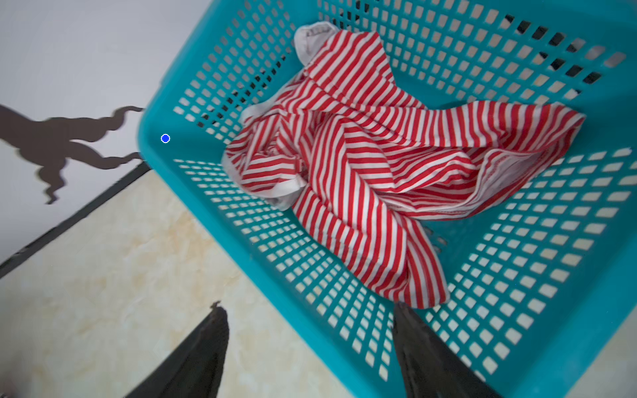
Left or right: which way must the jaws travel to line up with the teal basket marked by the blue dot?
Going by the photo, left.
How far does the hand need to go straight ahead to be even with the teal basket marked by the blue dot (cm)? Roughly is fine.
Still 17 centimetres.
